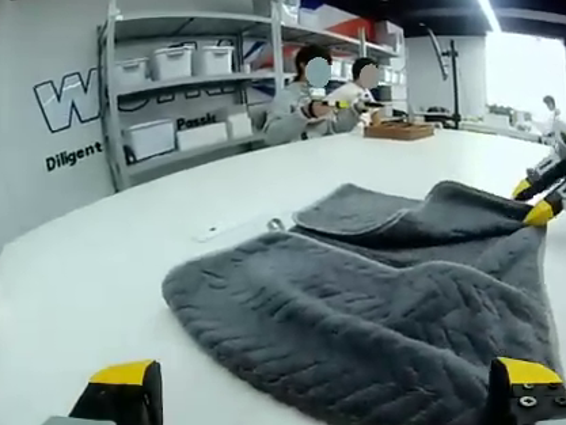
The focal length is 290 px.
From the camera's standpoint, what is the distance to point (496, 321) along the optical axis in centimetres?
15.0

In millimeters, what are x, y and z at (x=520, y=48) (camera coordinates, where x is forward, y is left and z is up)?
(3495, -4463, 3473)

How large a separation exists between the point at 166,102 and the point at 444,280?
2.792m

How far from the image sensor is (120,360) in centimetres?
19.2

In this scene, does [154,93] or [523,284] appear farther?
[154,93]

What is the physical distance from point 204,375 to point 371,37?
576.2cm

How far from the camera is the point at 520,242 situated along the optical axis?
24.4 centimetres

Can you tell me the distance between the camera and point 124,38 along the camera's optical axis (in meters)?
1.859

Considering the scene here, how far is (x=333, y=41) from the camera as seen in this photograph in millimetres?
3215

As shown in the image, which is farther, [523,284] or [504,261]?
[504,261]

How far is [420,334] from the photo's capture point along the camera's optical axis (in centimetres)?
16.6

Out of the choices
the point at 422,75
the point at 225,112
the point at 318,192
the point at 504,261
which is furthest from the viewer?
the point at 422,75

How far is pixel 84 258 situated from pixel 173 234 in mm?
169

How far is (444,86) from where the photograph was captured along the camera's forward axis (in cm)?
485.6

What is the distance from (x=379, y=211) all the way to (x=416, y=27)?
20.627 feet

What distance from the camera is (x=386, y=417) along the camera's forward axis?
0.381ft

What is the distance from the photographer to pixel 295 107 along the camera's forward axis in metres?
1.573

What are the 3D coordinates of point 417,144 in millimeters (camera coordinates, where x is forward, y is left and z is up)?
(1060, -538, 288)

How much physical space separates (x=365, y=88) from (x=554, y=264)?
2.103 metres

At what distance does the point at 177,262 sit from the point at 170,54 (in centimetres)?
200.6

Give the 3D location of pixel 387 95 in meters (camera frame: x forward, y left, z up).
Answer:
(4.773, -1.860, 2.210)

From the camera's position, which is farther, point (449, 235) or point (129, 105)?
point (129, 105)

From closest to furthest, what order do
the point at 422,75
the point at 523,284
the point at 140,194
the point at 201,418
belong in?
the point at 201,418 < the point at 523,284 < the point at 140,194 < the point at 422,75
